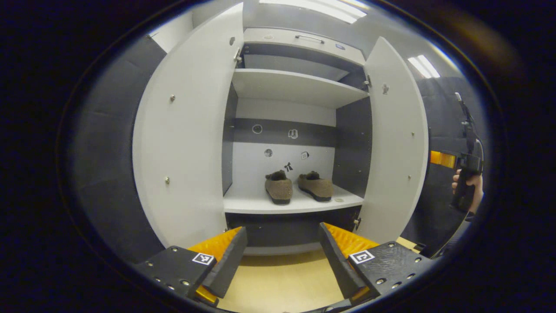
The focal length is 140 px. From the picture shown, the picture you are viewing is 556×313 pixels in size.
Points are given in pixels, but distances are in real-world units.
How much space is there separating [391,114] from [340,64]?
32.9cm

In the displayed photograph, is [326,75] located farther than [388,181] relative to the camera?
Yes

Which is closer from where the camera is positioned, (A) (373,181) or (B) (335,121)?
(A) (373,181)

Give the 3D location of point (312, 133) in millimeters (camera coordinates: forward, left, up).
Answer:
(639, -165, 133)

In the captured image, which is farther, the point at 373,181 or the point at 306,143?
the point at 306,143

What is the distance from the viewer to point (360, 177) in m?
0.474

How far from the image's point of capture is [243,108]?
1.877ft

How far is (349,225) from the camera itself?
46.1 centimetres

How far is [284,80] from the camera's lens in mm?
406

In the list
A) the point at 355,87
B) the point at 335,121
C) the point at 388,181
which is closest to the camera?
the point at 388,181

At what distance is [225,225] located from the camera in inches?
14.57

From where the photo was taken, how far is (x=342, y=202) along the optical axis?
0.430m

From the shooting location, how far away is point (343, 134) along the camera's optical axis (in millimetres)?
583

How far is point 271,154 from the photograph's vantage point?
2.013 feet

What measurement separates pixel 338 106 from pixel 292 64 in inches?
12.40

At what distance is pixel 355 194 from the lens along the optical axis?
1.597 feet

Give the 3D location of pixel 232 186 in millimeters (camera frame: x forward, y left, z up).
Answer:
(562, 195, -137)

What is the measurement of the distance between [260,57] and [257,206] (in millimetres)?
650

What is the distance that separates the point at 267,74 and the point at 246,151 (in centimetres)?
36.8

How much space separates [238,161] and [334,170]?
0.459 meters

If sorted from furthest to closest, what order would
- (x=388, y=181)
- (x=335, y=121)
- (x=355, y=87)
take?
1. (x=335, y=121)
2. (x=355, y=87)
3. (x=388, y=181)

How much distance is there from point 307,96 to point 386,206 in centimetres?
56.0

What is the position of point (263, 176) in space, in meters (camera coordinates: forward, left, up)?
(0.612, 0.065, -0.092)
